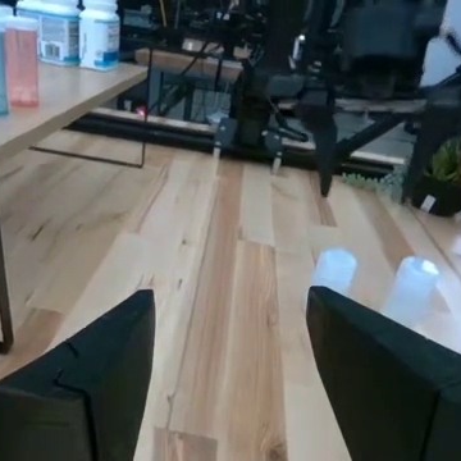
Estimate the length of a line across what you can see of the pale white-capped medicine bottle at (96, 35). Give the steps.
Physical span ≈ 4.6 cm
Edge pixels: (80, 35), (118, 35)
Span in the image = 118 − 80 = 38 px
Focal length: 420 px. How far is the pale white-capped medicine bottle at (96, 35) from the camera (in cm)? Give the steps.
Distance from the camera = focal length × physical span ÷ span in the image = 420 × 4.6 ÷ 38 = 50.8 cm
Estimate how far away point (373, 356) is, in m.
0.073
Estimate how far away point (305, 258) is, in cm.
47.0
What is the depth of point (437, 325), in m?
0.391
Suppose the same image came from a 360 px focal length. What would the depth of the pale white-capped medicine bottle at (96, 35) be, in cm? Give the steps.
Distance from the camera = focal length × physical span ÷ span in the image = 360 × 4.6 ÷ 38 = 43.6 cm
